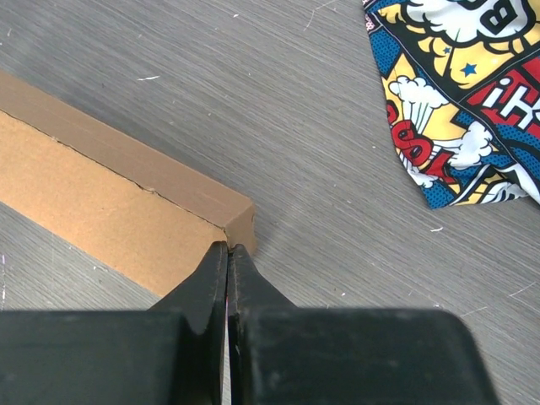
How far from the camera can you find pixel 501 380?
349mm

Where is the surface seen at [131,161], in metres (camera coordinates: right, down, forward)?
(-0.068, -0.020, 0.173)

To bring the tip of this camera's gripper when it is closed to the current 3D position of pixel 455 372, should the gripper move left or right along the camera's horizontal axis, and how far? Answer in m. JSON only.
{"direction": "right", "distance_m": 0.034}

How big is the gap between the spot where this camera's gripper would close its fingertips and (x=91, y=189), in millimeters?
85

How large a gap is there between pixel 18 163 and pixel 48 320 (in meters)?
0.194

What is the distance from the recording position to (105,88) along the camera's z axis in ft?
1.296

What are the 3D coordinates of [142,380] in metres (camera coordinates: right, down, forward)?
(-0.011, 0.015, 0.029)

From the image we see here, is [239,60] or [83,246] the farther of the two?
[239,60]

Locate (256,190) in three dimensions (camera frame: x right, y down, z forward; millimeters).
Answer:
(-15, -13, 378)

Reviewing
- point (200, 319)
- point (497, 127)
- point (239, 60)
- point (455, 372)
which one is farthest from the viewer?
point (239, 60)

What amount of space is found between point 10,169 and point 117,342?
0.203 m

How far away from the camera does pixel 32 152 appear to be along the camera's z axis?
0.182 m

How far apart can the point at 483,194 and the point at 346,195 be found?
12.5 centimetres

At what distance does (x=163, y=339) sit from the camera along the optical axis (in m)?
0.035

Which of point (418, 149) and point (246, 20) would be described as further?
point (246, 20)

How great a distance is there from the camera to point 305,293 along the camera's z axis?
14.13 inches

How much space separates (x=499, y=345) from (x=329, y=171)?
22.5cm

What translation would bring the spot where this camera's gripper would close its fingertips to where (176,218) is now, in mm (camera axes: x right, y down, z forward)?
(-27, -12, 26)

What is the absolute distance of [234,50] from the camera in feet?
1.337

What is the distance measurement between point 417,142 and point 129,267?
1.046 ft

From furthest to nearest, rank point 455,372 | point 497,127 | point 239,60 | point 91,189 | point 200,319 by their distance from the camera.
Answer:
point 239,60, point 497,127, point 91,189, point 200,319, point 455,372

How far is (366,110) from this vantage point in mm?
397

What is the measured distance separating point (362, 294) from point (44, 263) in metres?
0.324

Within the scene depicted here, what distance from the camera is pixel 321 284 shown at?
0.361m

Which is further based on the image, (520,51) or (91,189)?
(520,51)

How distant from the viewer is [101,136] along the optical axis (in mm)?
176

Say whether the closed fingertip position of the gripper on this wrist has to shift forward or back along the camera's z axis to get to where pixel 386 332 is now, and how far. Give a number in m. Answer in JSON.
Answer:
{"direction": "back", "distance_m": 0.114}
